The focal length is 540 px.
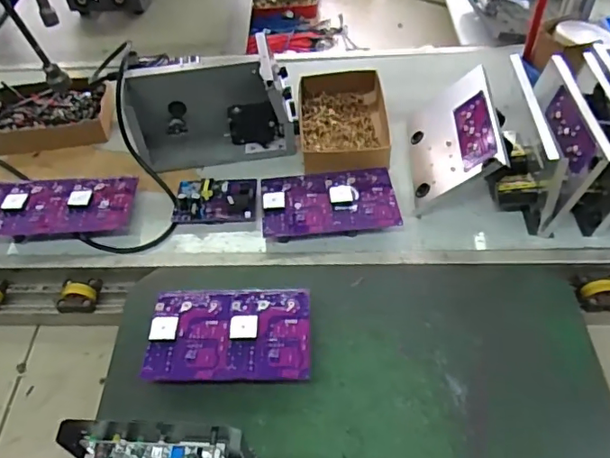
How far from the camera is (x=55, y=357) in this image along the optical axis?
0.762 metres

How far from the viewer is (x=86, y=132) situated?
0.935 metres

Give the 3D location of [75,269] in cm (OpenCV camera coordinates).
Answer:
(-34.4, 6.0, 78.9)

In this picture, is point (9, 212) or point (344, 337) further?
point (9, 212)

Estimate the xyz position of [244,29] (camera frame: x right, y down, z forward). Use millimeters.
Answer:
(-134, -441, 1181)

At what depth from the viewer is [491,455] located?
0.592 meters

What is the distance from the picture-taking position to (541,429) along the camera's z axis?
60.1 cm

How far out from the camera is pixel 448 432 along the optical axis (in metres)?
0.608

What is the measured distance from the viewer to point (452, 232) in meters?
0.787

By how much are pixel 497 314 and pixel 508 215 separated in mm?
183

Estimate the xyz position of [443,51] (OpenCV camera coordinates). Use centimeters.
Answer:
(28.1, -36.0, 110.6)

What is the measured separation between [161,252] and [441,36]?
80.9 cm

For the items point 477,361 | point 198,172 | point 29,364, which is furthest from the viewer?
point 198,172

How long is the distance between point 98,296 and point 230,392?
0.925 ft

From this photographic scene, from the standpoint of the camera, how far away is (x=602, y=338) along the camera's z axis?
2.339ft

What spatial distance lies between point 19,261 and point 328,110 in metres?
0.564

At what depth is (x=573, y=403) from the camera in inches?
24.09

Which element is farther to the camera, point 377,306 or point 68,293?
point 68,293

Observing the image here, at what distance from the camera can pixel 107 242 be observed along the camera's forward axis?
2.587ft

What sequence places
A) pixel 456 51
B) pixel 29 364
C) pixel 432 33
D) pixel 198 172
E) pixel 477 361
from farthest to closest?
pixel 432 33 → pixel 456 51 → pixel 198 172 → pixel 29 364 → pixel 477 361

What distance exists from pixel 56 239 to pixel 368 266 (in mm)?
465

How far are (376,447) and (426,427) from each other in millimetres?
63

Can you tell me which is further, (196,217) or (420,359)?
(196,217)
